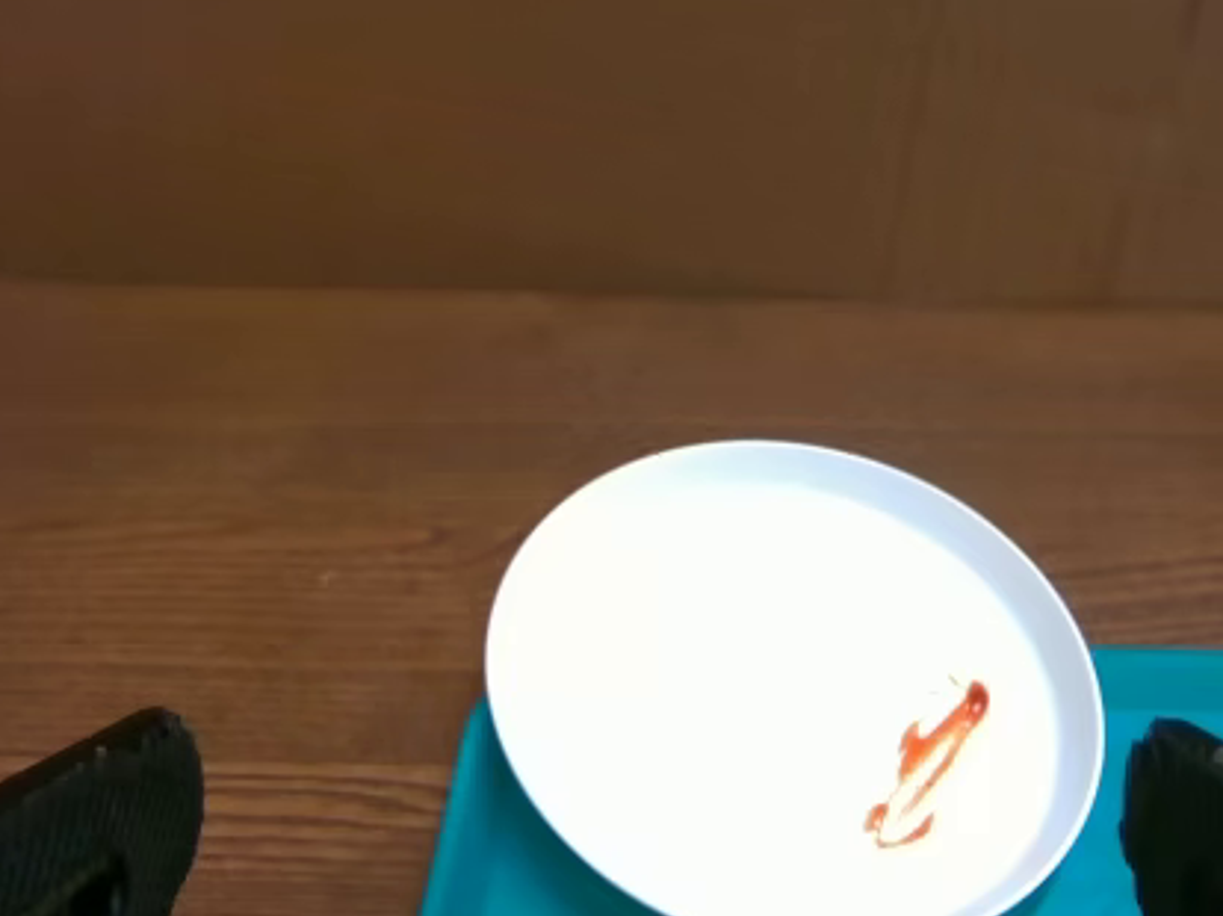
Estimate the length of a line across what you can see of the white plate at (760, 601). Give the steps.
Actual span ~ 17.9 cm
Edge pixels: (491, 695), (1097, 695)
Span in pixels = 1097 - 491 = 606 px
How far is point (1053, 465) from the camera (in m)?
0.45
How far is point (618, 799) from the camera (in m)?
0.27
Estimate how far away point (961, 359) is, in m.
0.55
